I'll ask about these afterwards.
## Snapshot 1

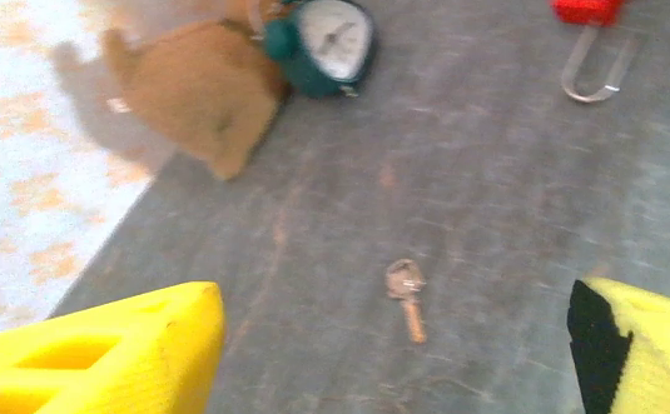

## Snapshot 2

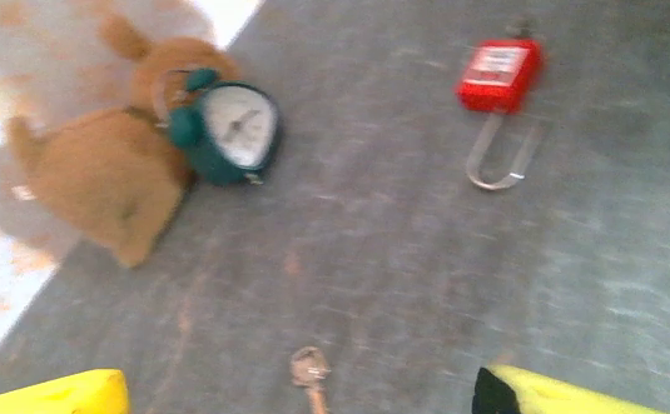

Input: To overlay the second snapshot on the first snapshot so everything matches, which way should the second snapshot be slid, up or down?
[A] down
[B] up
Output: [B] up
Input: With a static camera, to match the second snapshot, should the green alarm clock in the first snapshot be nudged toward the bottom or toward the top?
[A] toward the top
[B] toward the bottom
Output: [B] toward the bottom
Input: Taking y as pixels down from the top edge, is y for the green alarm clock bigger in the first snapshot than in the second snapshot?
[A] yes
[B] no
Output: [B] no
